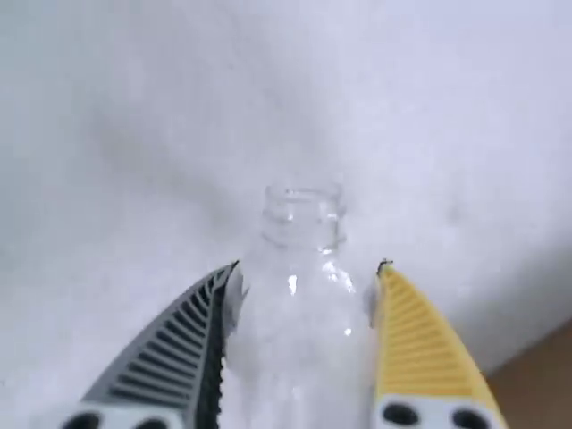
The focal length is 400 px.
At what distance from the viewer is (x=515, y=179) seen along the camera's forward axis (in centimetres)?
18.9

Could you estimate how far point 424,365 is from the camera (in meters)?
0.088

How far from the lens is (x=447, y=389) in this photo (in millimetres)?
81

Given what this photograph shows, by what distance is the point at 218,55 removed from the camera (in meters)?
0.151

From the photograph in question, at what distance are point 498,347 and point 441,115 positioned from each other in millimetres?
112

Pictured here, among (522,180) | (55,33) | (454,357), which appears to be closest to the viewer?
(454,357)

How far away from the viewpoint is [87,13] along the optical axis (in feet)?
0.455

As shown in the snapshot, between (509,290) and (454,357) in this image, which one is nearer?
(454,357)

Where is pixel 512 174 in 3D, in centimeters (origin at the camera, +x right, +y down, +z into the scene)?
(10.5, -1.9, 18.8)

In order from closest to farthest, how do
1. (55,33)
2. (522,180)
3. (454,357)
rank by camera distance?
(454,357)
(55,33)
(522,180)

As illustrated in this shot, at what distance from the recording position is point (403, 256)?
0.176 meters

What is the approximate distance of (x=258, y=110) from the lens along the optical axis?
0.156 metres

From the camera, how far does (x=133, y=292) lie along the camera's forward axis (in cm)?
14.8

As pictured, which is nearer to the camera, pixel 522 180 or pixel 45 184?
pixel 45 184

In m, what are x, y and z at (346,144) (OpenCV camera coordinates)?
(0.024, -0.029, 0.166)

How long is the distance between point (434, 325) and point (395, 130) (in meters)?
0.096

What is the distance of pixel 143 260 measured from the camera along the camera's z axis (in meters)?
0.148

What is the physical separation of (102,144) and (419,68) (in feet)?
0.429

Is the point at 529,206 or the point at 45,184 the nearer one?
the point at 45,184

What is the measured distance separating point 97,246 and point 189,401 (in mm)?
84

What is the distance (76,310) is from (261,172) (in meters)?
0.083

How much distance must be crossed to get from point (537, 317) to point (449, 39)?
0.453ft

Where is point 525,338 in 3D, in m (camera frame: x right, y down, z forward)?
(0.116, 0.060, 0.197)
